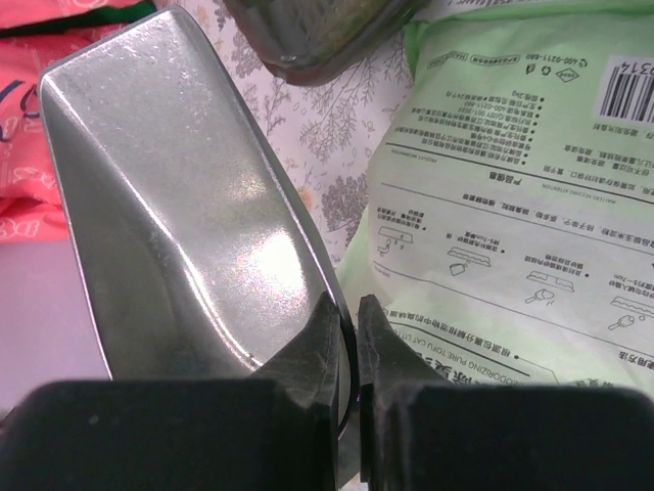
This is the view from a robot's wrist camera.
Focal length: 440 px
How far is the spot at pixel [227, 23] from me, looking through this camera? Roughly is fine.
479 mm.
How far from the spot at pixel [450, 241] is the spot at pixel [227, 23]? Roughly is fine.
371 mm.
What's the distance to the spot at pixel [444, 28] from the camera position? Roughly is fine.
287 mm.
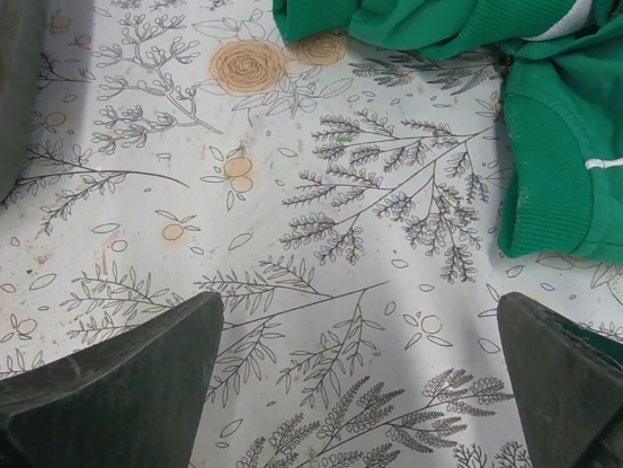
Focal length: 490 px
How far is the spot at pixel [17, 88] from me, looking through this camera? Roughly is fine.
222 mm.
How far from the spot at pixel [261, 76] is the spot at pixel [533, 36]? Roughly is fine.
136 mm.
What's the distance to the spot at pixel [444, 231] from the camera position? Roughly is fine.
211 mm.
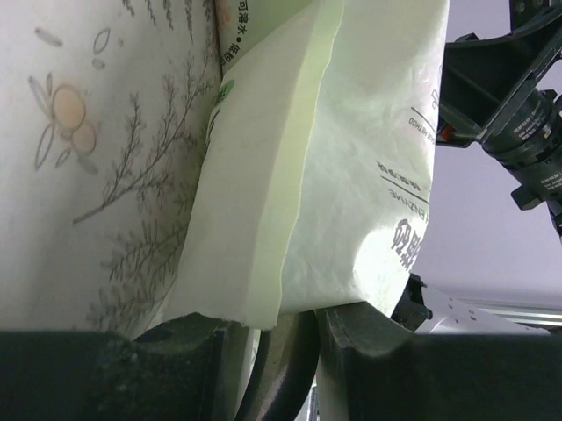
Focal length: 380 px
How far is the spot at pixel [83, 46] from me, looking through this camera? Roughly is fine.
90 mm.
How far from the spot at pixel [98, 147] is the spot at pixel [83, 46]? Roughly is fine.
24 mm.
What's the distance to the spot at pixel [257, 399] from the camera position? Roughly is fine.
92 mm.
